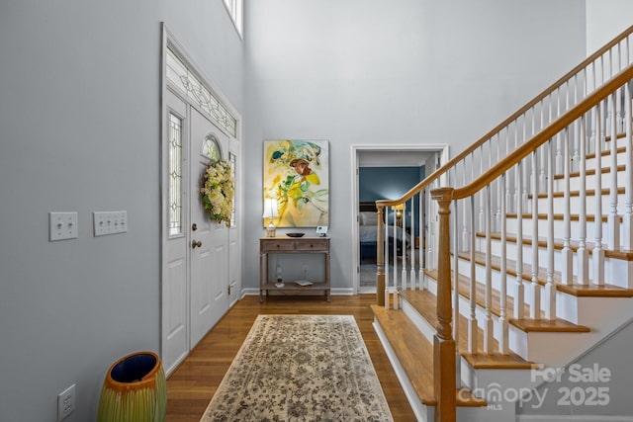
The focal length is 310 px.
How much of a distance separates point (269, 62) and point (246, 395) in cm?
398

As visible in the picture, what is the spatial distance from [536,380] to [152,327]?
2.17 meters

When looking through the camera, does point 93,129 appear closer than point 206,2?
Yes

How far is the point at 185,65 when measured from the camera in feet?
8.14

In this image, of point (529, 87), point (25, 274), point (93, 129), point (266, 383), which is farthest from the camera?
point (529, 87)

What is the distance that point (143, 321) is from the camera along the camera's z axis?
1839mm

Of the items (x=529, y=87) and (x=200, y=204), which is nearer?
(x=200, y=204)

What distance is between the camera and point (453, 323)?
6.03ft

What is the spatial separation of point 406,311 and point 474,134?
9.22 ft

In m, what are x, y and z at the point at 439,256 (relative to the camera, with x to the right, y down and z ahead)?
(0.64, 0.24, 1.59)

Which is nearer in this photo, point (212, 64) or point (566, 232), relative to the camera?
point (566, 232)

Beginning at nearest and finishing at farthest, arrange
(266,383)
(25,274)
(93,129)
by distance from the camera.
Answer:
(25,274) < (93,129) < (266,383)

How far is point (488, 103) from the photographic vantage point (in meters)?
4.24

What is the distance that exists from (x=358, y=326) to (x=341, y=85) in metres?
3.13

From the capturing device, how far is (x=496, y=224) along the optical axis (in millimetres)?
3838

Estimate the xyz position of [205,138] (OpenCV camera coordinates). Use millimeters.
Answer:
(-1042, -676, 2865)

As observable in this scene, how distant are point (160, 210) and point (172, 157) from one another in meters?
0.50

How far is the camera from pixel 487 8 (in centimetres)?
430

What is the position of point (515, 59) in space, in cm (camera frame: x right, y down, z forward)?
(277, -211, 426)

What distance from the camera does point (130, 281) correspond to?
1.70 meters

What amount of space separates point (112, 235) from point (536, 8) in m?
5.75

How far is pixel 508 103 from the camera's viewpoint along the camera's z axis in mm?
4227

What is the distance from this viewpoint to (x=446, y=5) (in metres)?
4.29
